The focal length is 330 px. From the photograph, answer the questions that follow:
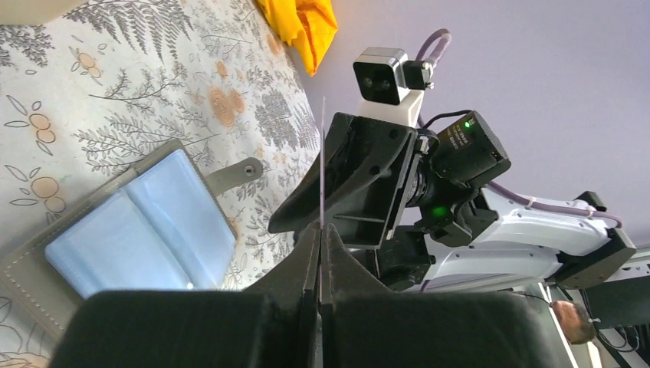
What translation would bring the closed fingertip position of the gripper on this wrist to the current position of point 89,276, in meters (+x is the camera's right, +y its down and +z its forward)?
(-0.111, 0.023, 0.006)

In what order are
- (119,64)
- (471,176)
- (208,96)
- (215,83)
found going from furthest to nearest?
(215,83), (208,96), (471,176), (119,64)

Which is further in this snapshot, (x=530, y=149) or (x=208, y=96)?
(x=530, y=149)

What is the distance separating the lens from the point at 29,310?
5.43 inches

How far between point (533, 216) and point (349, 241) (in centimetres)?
27.2

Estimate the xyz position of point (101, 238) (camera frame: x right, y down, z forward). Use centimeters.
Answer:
(-11.5, 2.6, 16.7)

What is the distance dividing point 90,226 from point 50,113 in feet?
0.235

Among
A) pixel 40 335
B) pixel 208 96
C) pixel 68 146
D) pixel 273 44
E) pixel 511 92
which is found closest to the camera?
pixel 40 335

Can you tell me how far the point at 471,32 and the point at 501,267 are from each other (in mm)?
484

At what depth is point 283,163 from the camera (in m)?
0.480

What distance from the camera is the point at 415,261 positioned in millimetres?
451

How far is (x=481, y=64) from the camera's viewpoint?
0.687 meters

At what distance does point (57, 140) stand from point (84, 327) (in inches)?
7.81

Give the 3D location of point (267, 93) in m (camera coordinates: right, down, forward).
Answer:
(-0.090, -0.144, 0.502)

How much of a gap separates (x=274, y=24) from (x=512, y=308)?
65.3 cm

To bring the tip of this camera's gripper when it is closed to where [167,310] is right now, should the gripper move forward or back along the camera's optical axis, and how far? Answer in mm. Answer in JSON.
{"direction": "back", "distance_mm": 117}

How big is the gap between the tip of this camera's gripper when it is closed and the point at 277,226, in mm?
102

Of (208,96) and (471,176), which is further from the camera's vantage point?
(208,96)

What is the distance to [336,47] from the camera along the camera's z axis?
29.13 inches

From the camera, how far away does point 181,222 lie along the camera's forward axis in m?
0.232

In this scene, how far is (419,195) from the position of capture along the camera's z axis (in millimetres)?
324

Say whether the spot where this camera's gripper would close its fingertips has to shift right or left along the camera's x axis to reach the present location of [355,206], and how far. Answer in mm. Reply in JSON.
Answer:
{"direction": "right", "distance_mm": 24}

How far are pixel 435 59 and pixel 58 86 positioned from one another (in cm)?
26.4

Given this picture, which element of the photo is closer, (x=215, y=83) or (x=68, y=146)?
(x=68, y=146)

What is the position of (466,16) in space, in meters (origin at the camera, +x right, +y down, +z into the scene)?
(0.287, -0.351, 0.670)

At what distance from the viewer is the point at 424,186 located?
1.071 feet

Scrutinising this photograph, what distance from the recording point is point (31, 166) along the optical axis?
16.4cm
